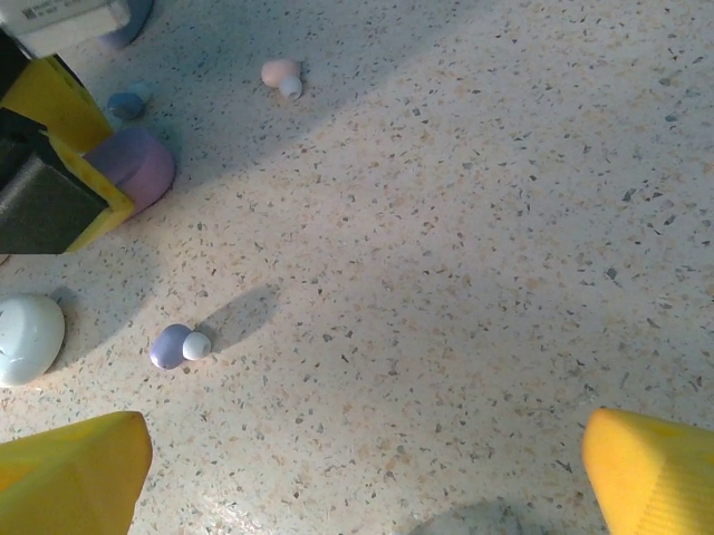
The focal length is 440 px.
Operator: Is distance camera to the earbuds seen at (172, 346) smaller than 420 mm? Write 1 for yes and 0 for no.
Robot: 1
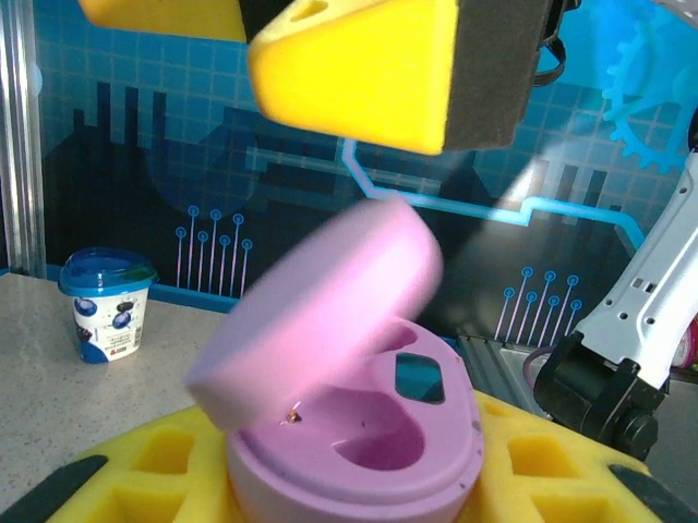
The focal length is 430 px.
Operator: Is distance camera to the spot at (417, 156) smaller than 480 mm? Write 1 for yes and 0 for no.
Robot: 0
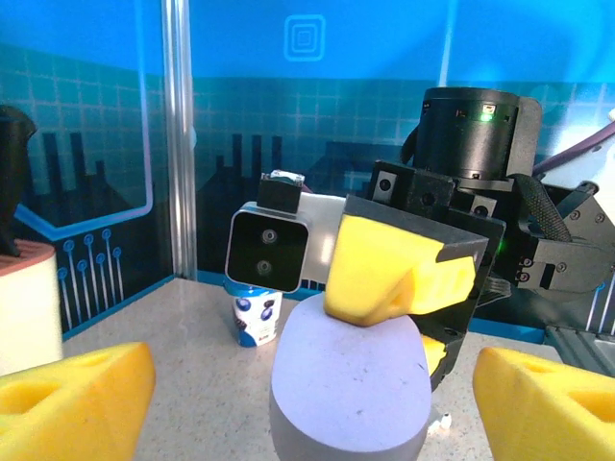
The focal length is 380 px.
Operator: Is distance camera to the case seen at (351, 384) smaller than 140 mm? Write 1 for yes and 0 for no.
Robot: 1
